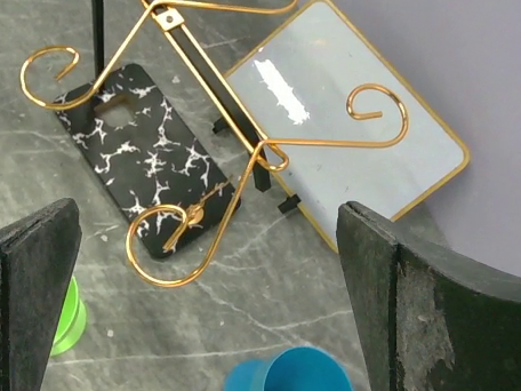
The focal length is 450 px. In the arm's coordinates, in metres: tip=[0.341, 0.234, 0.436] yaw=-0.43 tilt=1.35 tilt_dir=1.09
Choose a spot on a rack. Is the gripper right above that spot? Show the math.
Rack: at (183, 55)
Going straight down, the gripper lands at: (171, 286)
Error right in the picture ≈ -0.001 m
Error up in the picture ≈ 0.178 m
Picture right, in the arm's axes = (cos(yaw), sin(yaw)) = (cos(-0.43), sin(-0.43)) = (0.909, -0.417)
Picture up, in the arm's axes = (-sin(yaw), cos(yaw)) = (0.417, 0.909)
Move = error right * picture right + error up * picture up = -0.001 * (0.909, -0.417) + 0.178 * (0.417, 0.909) = (0.073, 0.162) m
Goal = tip + move = (0.341, 0.234) + (0.073, 0.162) = (0.414, 0.396) m
Length of the move = sqrt(0.073^2 + 0.162^2) = 0.178 m
Lined up (within 0.02 m)? 0.178 >= 0.02, so no
